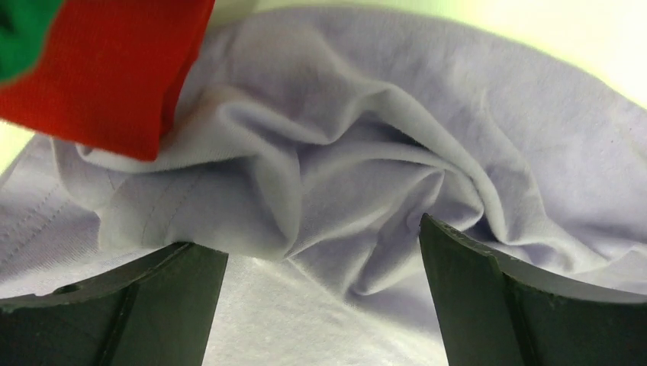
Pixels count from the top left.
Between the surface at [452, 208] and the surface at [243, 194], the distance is 0.103m.
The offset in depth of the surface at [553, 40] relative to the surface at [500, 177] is -0.023m.
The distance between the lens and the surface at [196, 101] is 0.119m.
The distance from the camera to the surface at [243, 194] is 0.127m.
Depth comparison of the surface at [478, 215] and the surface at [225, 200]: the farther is the surface at [478, 215].
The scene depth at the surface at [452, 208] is 0.166m.
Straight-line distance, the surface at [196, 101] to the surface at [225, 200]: 0.038m.
